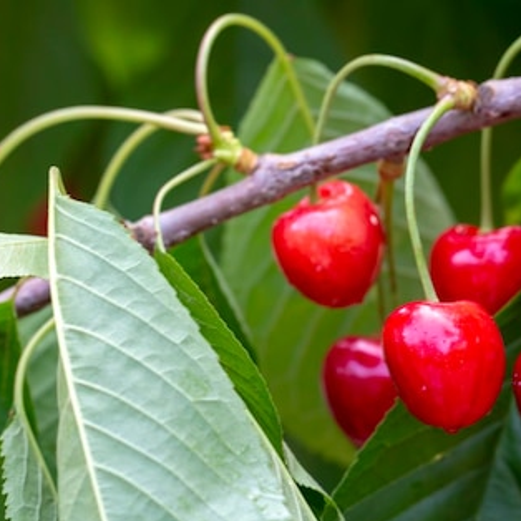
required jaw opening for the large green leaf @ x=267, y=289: 45mm
